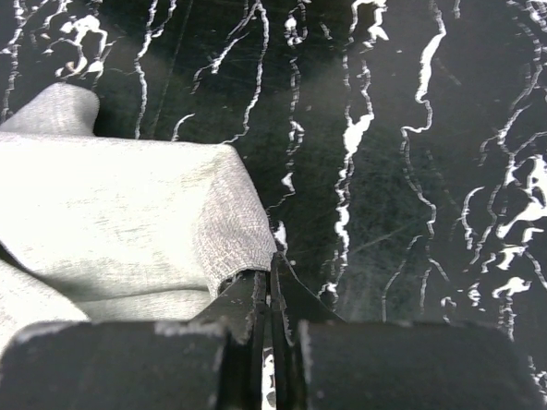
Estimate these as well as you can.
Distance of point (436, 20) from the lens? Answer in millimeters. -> 239 mm.
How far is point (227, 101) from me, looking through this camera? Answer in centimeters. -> 23 cm.
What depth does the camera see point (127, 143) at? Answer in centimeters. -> 18 cm.
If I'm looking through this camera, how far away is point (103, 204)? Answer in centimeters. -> 18 cm.
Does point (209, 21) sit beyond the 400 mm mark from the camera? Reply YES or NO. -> NO.
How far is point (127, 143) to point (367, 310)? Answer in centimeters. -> 17 cm.
